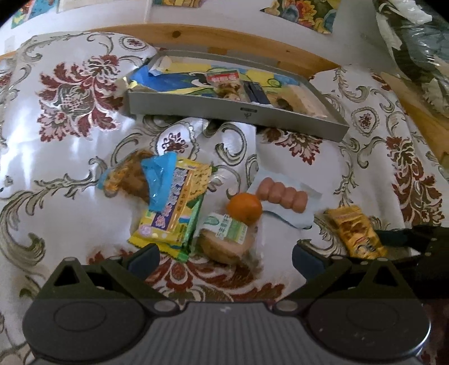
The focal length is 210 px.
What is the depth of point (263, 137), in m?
0.30
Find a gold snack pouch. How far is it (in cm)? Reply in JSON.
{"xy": [357, 232], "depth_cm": 20.9}
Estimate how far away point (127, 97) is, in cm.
25.0
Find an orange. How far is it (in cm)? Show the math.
Pixel: (244, 207)
Edge pixels: (230, 199), (260, 215)
Size in pixels = √((260 − 230)² + (215 − 199)²) = 34 px
True size ≈ 3.7 cm
Distance from the camera = focal length × true size / size in pixels = 210 × 3.7 / 34 = 22.9 cm
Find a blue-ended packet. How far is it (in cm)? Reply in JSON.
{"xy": [157, 179], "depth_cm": 20.3}
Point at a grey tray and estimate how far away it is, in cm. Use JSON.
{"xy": [196, 108], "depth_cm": 26.8}
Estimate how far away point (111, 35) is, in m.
0.28
